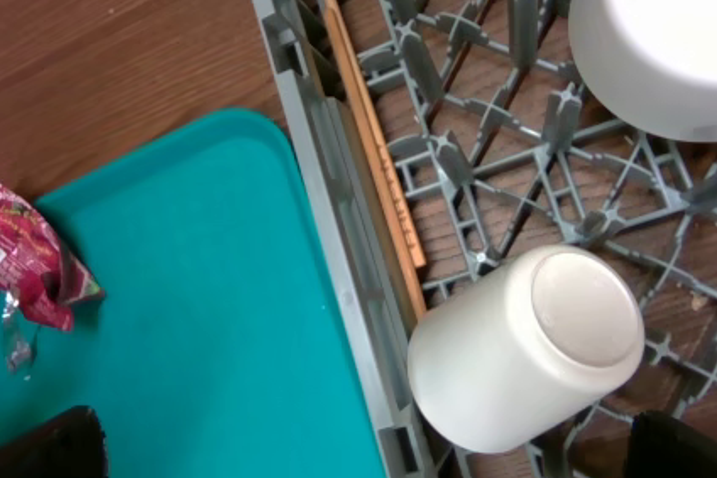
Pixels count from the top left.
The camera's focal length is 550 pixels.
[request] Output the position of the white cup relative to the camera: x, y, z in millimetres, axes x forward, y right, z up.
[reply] (190, 58, -39)
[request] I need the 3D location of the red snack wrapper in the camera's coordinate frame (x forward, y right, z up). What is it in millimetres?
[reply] (377, -241, -8)
